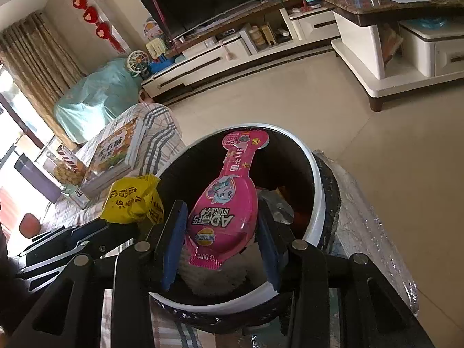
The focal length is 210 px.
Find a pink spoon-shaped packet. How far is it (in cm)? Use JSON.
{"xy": [222, 218], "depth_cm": 11.0}
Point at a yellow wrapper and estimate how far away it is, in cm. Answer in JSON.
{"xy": [132, 200], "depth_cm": 14.9}
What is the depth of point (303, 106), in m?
1.043
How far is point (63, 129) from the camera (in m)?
2.083
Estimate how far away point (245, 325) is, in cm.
12.7
